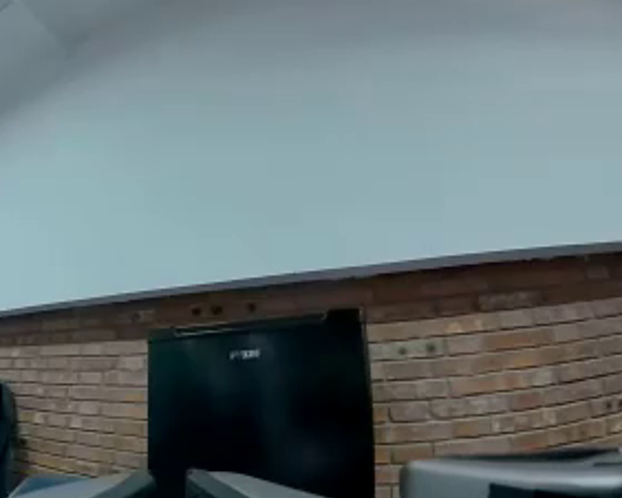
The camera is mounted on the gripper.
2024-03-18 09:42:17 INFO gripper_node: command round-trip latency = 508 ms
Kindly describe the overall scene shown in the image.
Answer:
The view is tilted upward in an indoor space, with a large, pale, smooth surface filling the upper part. Beneath it is a wall of tan and reddish-brown bricks, with a black rectangular object bearing a small light-coloured label in front of it. Parts of several grey or silver objects appear along the bottom edge.
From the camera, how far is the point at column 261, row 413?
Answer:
In camera coordinates, the point at column 261, row 413 has a depth of 52.5 cm.
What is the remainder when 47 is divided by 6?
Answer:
The remainder is 5.
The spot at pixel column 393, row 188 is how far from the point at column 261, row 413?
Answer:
The vector from the point at column 261, row 413 to the spot at pixel column 393, row 188 has a length of 77.9 cm.
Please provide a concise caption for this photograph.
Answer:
Dark panel against a brick wall
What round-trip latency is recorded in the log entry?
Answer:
The recorded round-trip latency is 508 ms.
